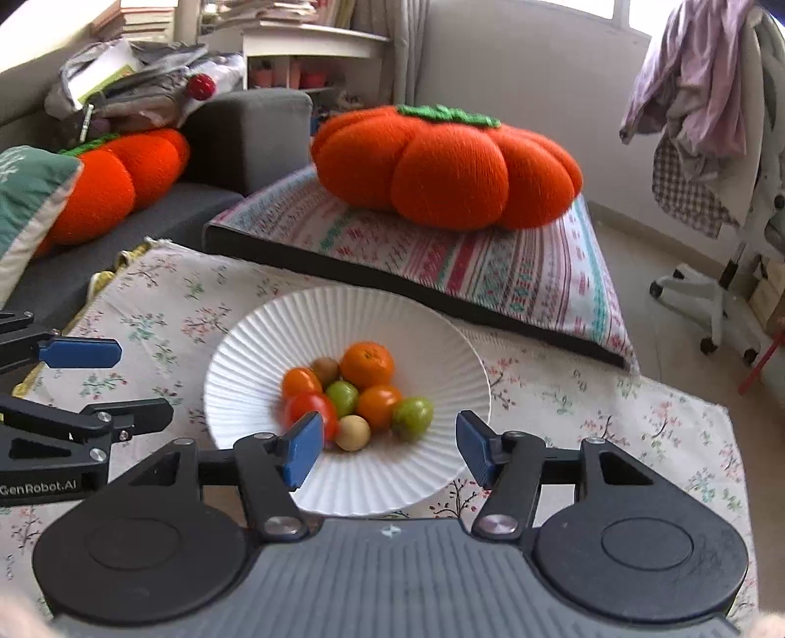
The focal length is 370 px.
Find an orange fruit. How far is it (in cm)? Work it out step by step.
Position in the image: (366, 364)
Endpoints: (340, 370), (392, 358)
Apparent size = √((392 - 340)² + (370 - 358)²) = 53 px
Actual size ≈ 4.2 cm
Depth = focal length · actual size / apparent size = 370 · 4.2 / 53 = 29.3 cm
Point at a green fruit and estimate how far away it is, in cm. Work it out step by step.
Position in the image: (412, 415)
Endpoints: (408, 441), (416, 397)
Apparent size = √((416 - 408)² + (441 - 397)²) = 45 px
Actual size ≈ 3.2 cm
Depth = focal length · actual size / apparent size = 370 · 3.2 / 45 = 26.3 cm
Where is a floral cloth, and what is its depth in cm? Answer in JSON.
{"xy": [170, 308], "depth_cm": 34.6}
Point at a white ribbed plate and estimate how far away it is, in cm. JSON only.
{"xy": [295, 329], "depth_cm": 31.1}
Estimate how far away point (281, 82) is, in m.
1.295
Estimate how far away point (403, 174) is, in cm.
34.8
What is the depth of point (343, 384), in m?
0.274
